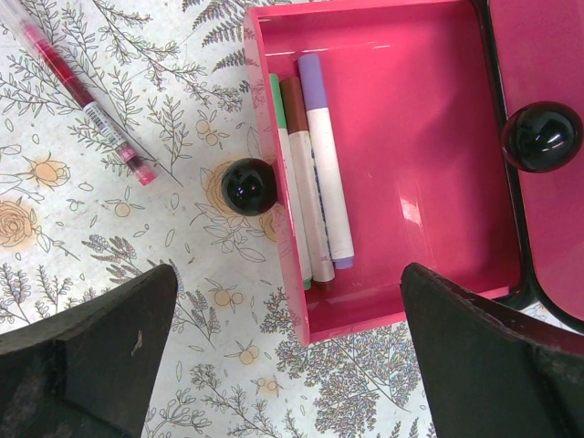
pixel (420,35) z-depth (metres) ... 0.24
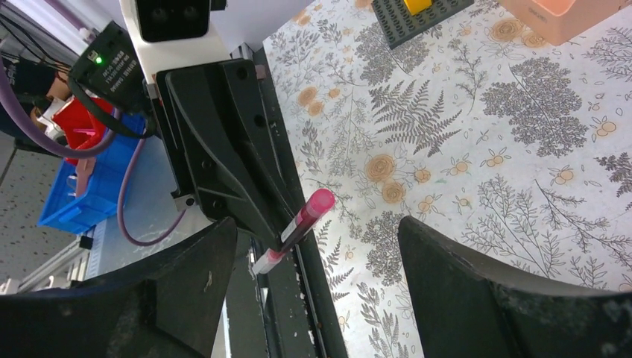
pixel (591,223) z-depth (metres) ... 0.28
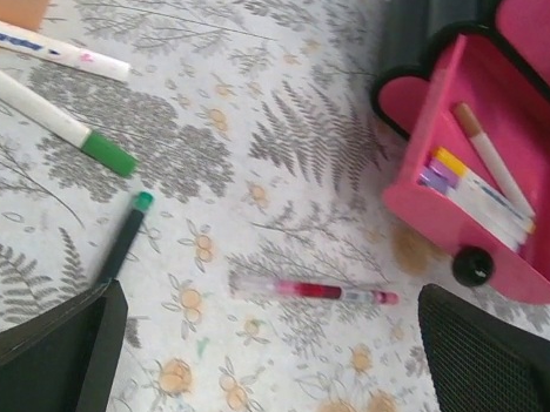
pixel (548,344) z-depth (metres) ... 0.09
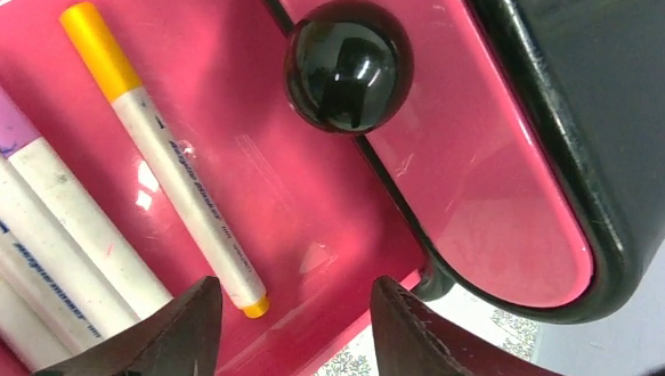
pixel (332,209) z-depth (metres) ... 0.21
